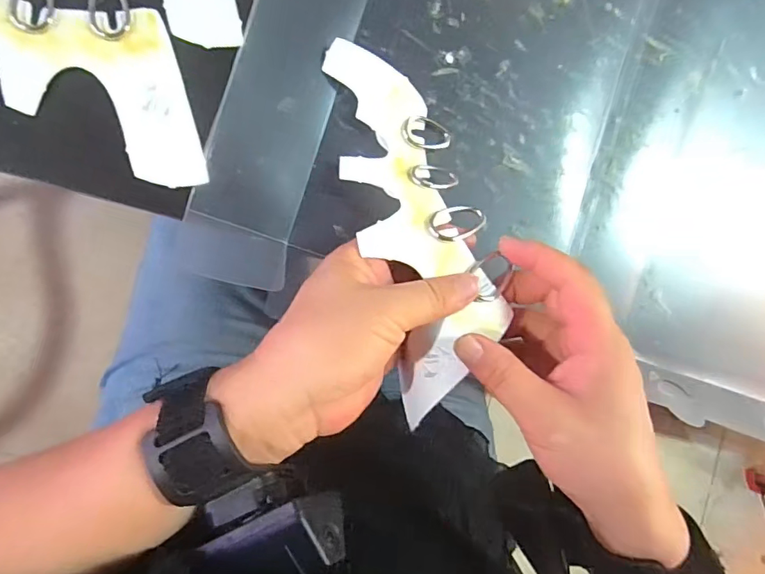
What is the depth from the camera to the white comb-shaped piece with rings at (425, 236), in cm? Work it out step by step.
Opposite edges: (335, 39), (437, 404)
Physical size across the line of sight ≈ 20.5 cm
Size in pixels = √((437 − 335)² + (404 − 39)²) = 379 px
Focal length ≈ 490 px
Depth = focal length × physical size ÷ size in pixels = 490 × 20.5 ÷ 379 = 26.5 cm
